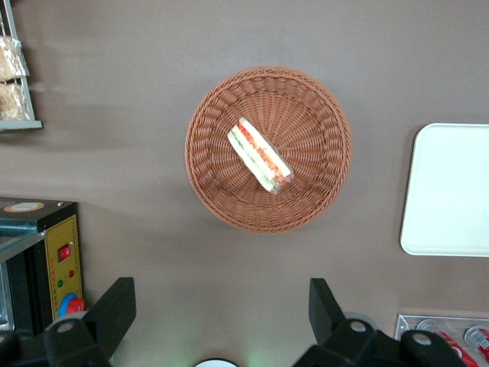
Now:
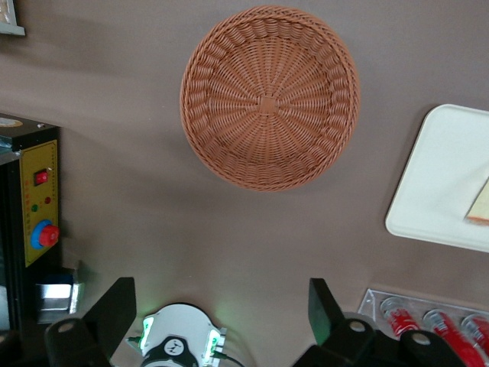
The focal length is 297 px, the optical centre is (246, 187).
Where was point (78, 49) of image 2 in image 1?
[88, 130]
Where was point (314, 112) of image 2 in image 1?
[311, 151]
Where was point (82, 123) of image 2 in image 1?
[97, 195]
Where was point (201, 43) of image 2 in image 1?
[198, 108]
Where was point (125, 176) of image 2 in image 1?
[142, 238]
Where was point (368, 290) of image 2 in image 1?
[400, 316]
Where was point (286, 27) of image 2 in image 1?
[272, 82]
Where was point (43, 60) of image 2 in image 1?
[58, 145]
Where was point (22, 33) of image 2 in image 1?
[39, 125]
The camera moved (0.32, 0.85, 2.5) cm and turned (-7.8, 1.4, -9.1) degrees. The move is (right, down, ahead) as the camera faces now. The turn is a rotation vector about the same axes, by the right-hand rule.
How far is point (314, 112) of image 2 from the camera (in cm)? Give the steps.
Match in image 1: (311, 151)
Lens distortion: small
Corrected for the turn = (311, 151) rotated by (7.8, -1.4, 9.1) degrees = (313, 120)
Shift in y = 120 - 112 = 8 px, too small to triangulate
Depth by eye ≈ 52.3 cm
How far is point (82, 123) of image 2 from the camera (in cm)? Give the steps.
Match in image 1: (97, 195)
Lens distortion: small
Corrected for the turn = (97, 195) rotated by (7.8, -1.4, 9.1) degrees = (90, 130)
Shift in x = 90 - 82 = 8 px, too small to triangulate
Depth by eye ≈ 56.4 cm
